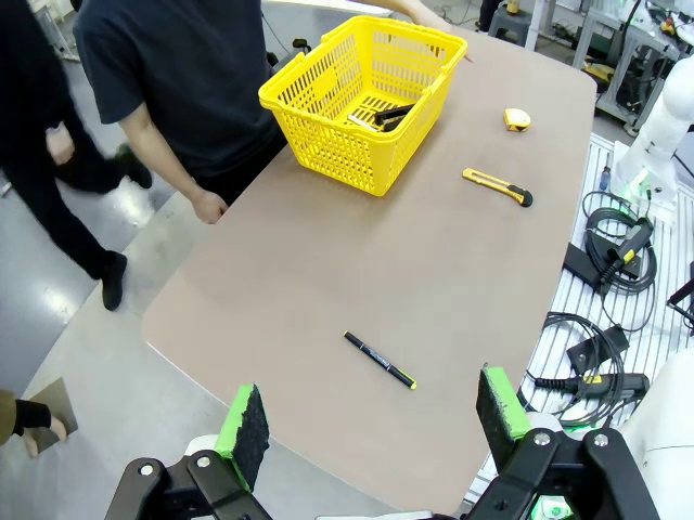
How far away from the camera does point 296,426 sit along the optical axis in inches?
20.81

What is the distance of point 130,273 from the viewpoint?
1.718 meters

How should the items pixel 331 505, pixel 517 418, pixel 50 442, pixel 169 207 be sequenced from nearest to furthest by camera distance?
pixel 517 418, pixel 331 505, pixel 50 442, pixel 169 207

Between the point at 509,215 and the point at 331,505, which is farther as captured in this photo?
the point at 331,505

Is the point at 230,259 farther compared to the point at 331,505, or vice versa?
the point at 331,505

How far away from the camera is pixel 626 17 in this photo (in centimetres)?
138.7

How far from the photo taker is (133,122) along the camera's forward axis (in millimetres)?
667

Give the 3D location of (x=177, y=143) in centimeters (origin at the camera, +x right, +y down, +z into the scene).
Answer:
(-38.3, -27.6, 81.2)

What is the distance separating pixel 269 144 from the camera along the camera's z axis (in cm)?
95.4

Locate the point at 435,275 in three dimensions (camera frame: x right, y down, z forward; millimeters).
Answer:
(147, 18, 630)

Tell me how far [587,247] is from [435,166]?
0.408m

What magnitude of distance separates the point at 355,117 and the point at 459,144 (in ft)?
0.761

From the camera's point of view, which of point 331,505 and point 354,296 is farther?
point 331,505

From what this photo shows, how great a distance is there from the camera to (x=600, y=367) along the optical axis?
651 mm

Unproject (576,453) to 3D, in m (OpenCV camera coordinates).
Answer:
(0.062, 0.051, 0.084)

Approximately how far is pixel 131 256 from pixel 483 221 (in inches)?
67.26

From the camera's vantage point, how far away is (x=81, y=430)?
1.336 m

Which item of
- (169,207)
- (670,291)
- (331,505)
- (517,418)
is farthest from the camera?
(169,207)

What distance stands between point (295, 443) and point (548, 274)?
49.3 cm

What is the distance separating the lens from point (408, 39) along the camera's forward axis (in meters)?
0.715

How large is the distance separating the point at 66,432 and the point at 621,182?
2272 millimetres

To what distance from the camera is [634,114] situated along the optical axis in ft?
6.065

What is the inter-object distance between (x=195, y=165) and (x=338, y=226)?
429mm
